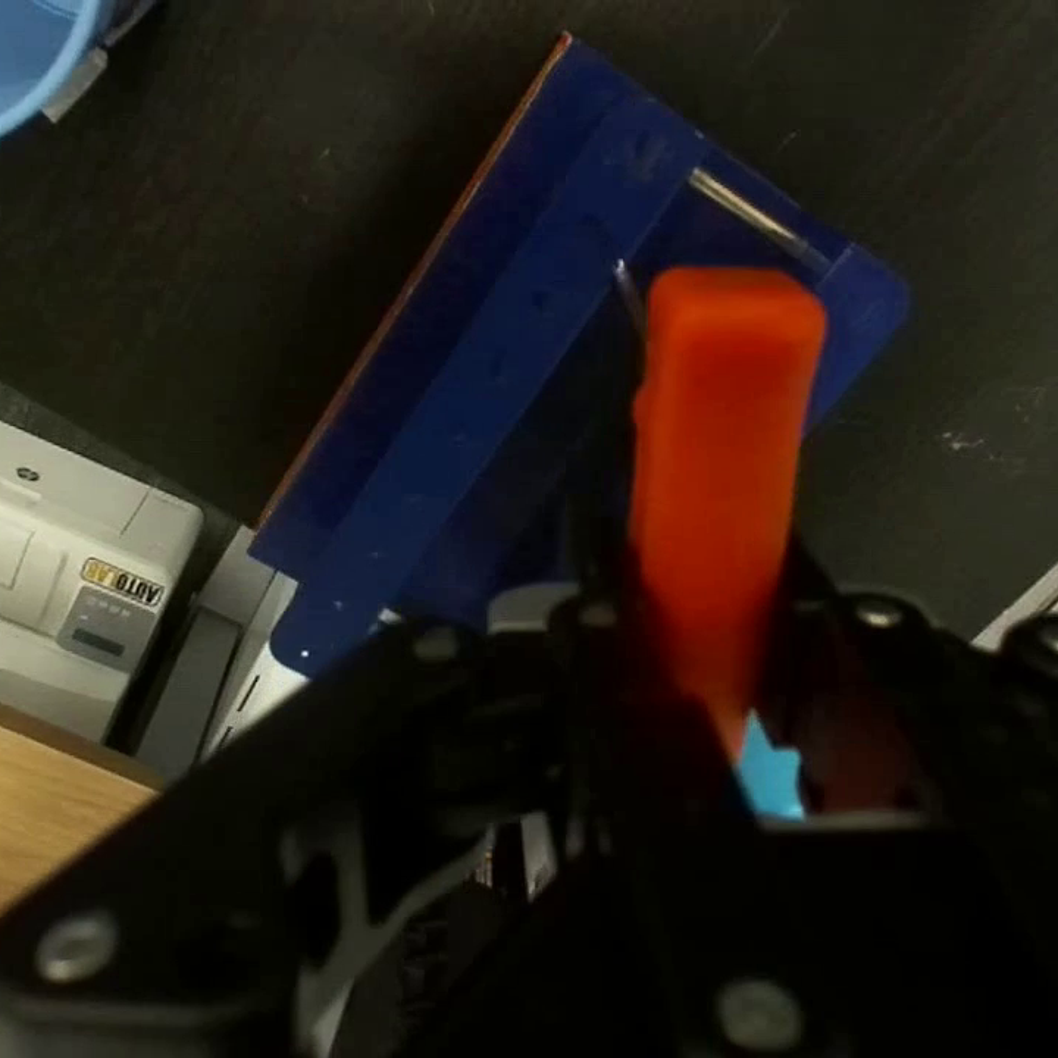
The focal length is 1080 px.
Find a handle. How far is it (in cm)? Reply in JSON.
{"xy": [723, 443], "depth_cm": 13.3}
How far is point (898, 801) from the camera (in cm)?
10.4
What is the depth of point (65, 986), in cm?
7.4
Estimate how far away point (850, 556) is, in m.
0.390
